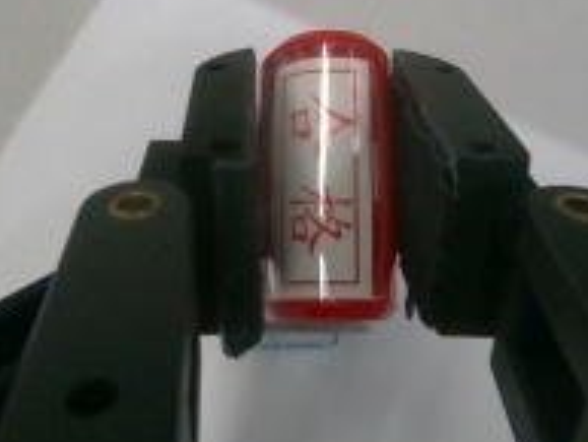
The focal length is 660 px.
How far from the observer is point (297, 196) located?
0.339 feet

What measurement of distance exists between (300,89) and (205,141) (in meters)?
0.025

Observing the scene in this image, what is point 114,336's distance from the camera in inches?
2.38

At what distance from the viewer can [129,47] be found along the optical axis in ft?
0.508

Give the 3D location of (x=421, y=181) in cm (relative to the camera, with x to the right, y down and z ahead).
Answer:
(1.8, -0.6, 9.4)

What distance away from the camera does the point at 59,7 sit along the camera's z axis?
15.6 cm

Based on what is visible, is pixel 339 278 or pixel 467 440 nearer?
pixel 339 278

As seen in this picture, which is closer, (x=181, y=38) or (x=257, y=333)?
(x=257, y=333)

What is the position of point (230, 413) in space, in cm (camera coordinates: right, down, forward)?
(-1.3, 3.9, 14.0)

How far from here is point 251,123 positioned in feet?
0.304

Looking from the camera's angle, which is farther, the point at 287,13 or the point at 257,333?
the point at 287,13

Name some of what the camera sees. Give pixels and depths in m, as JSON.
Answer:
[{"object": "red cylindrical stamp", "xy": [324, 178], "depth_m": 0.103}]

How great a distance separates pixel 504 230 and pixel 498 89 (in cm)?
8.4

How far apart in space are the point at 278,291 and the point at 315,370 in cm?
4.6

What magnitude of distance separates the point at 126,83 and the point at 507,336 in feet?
0.345

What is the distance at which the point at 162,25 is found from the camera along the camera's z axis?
0.514 feet

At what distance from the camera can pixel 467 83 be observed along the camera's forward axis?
10.2cm

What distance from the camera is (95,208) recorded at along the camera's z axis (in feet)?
0.257
